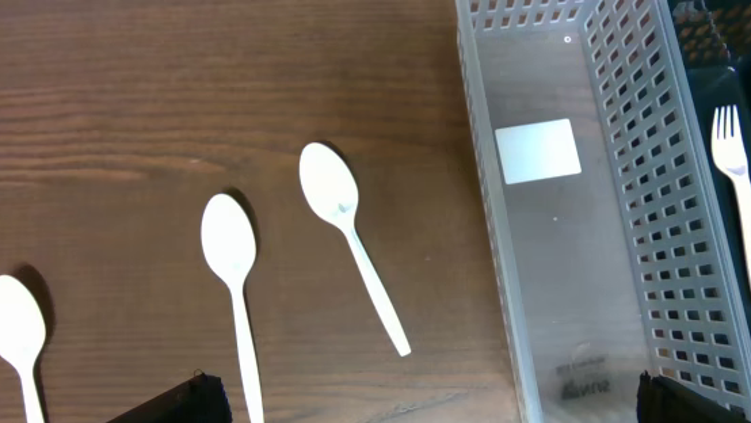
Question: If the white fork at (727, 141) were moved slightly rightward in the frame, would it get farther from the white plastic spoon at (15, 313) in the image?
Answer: yes

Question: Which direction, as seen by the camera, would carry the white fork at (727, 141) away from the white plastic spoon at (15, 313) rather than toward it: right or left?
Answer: right

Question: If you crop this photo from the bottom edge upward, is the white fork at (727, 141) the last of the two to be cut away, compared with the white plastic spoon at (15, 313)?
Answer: yes

